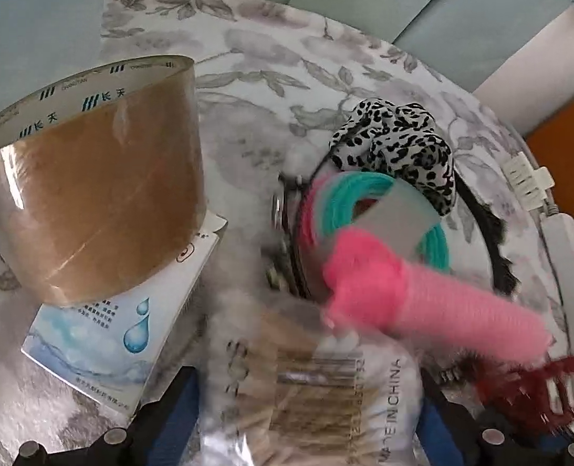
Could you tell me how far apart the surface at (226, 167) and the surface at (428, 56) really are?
9.4 inches

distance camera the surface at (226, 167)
6.1 inches

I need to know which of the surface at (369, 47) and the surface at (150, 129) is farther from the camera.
the surface at (369, 47)

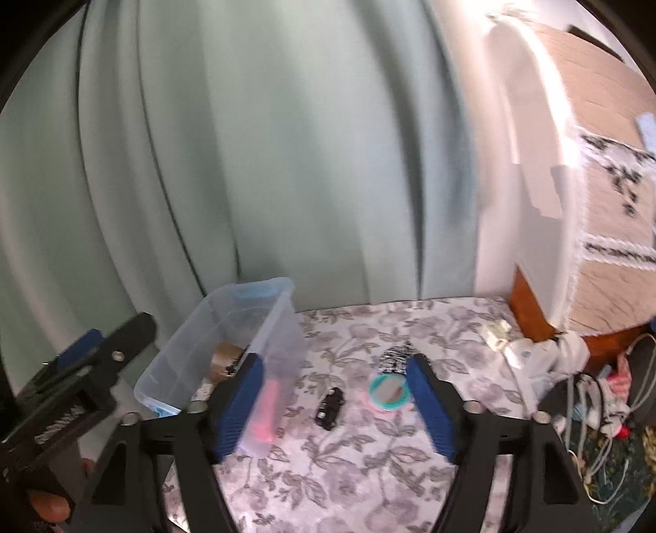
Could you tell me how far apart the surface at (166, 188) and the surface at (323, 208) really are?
12.7 inches

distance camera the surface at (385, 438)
12.3 inches

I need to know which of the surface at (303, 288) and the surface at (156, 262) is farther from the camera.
the surface at (303, 288)

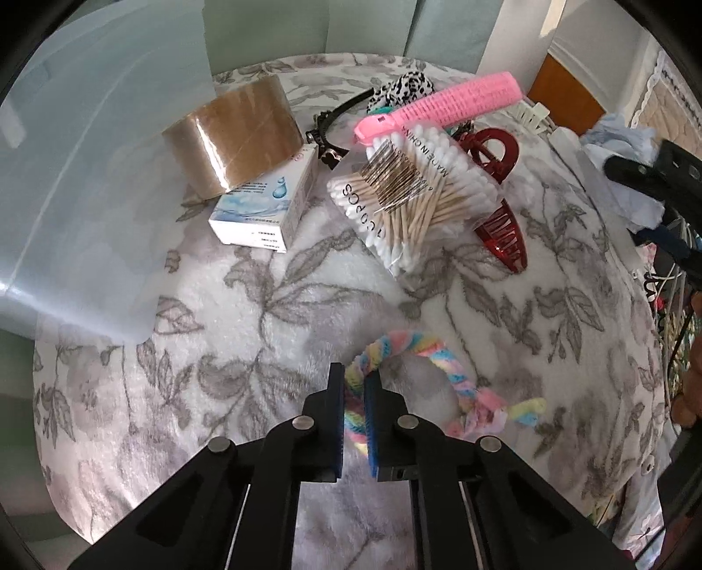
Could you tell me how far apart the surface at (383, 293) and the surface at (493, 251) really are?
3.3 inches

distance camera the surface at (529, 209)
7.3 inches

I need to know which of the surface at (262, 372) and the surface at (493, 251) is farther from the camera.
the surface at (493, 251)

